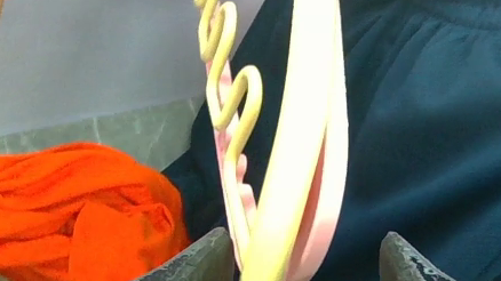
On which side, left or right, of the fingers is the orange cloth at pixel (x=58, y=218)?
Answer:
left
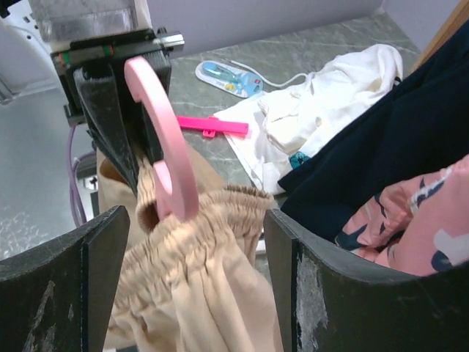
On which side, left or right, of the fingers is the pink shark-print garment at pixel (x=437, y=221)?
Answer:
right
